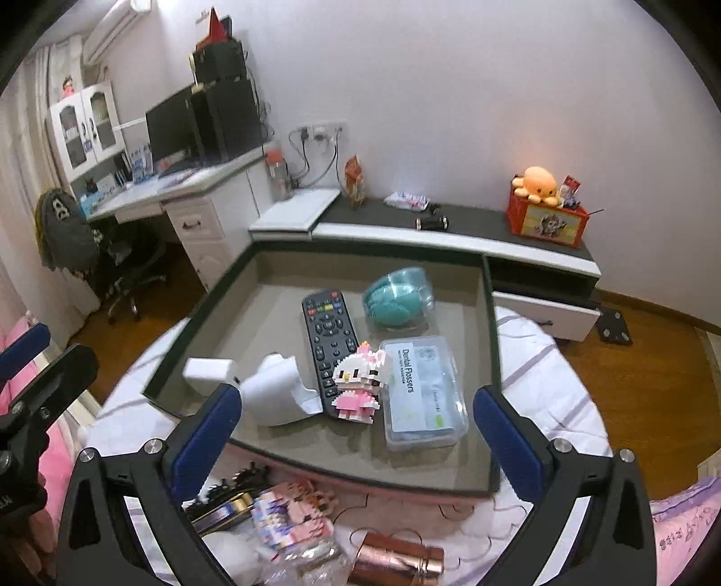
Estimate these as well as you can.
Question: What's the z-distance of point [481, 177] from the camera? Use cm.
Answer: 102.9

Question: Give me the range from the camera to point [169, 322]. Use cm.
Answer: 137.2

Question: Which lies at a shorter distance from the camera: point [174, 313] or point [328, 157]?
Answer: point [328, 157]

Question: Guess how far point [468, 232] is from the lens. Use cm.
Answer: 97.0

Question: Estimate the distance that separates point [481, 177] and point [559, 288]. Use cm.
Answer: 57.5

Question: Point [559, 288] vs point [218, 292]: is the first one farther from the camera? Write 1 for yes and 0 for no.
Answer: 1

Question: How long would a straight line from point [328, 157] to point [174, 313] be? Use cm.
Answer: 124.2

